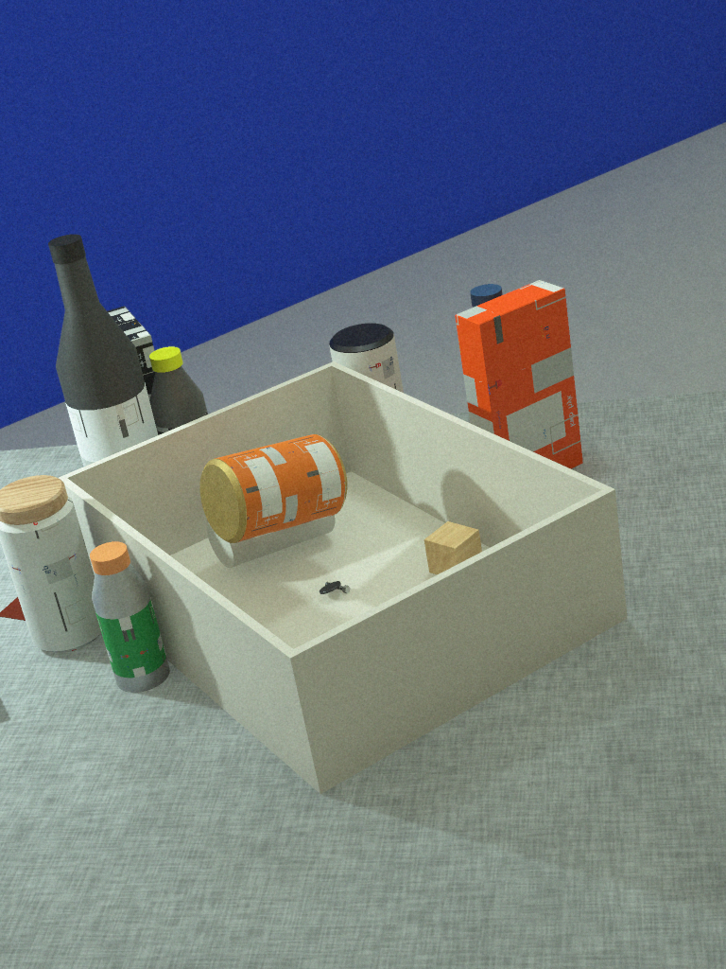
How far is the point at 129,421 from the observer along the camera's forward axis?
4.556 ft

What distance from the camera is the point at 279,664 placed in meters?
1.04

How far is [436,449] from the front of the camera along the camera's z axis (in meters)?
1.34

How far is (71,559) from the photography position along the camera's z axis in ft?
4.15

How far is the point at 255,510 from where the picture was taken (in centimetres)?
125.1

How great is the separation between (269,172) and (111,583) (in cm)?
312.5

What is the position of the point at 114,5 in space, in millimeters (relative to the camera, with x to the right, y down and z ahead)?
(-622, -1200, 3747)

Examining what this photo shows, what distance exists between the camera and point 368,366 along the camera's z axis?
58.45 inches

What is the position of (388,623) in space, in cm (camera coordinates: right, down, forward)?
(1.8, 9.8, 106.3)

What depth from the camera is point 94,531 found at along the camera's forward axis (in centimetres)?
129.6

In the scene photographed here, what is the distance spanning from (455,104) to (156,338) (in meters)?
1.19

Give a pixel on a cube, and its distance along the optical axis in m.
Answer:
(451, 546), 1.279 m

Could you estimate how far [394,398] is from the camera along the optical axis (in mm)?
1372

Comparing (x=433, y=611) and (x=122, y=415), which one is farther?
(x=122, y=415)

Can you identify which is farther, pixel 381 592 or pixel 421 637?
pixel 381 592

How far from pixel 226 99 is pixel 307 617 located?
2982mm

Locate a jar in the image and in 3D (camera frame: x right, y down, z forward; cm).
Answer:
(48,563), at (-26.3, 6.6, 125.2)

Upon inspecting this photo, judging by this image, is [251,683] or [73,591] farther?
[73,591]

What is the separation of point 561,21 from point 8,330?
2.02m
